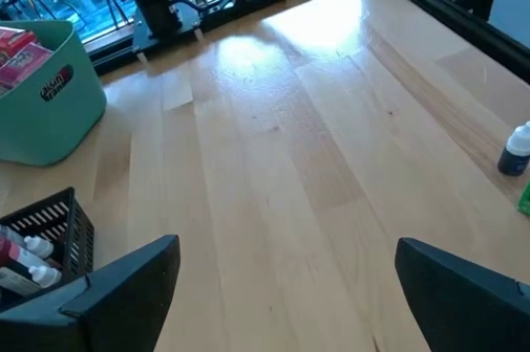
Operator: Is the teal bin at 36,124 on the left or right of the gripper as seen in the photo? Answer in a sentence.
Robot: Relative to my fingers, the teal bin at 36,124 is on my left.
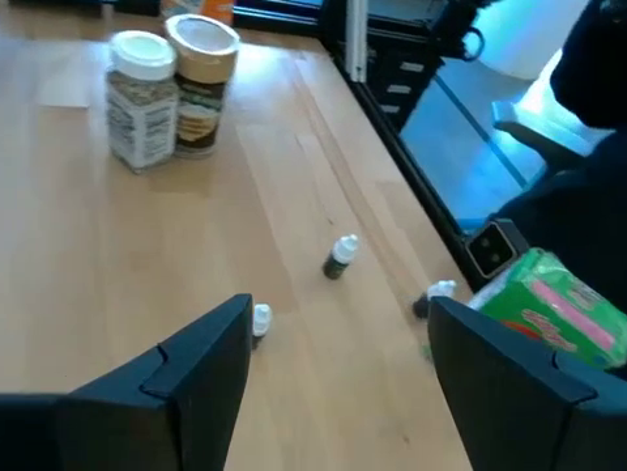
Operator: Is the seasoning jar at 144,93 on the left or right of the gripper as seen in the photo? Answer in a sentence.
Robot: Relative to my fingers, the seasoning jar at 144,93 is on my left.
